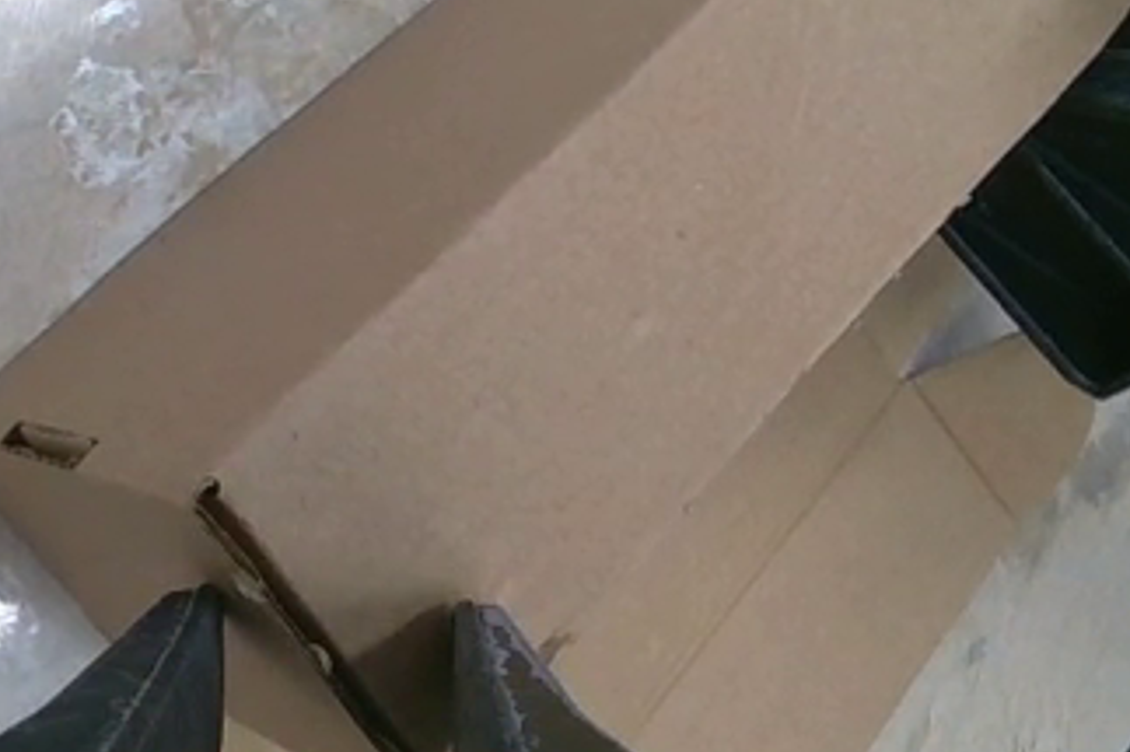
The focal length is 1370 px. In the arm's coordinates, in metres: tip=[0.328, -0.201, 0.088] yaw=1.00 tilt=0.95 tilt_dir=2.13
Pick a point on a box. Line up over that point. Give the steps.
Box: at (481, 341)
Going straight down, the gripper lands at: (332, 621)
Offset right in the picture ≈ 0.013 m
Offset up in the picture ≈ 0.031 m
Picture right, in the arm's axes = (cos(yaw), sin(yaw)) = (cos(1.00), sin(1.00)) = (0.540, 0.841)
Picture up, in the arm's axes = (-sin(yaw), cos(yaw)) = (-0.841, 0.540)
Move = offset right · picture right + offset up · picture up = 0.013 · (0.540, 0.841) + 0.031 · (-0.841, 0.540) = (-0.019, 0.028) m
Goal = tip + move = (0.328, -0.201) + (-0.019, 0.028) = (0.309, -0.173) m
Distance to move = √((-0.019)² + 0.028²) = 0.034 m
Lined up already (within 0.02 m)? 0.034 ≥ 0.02, so no
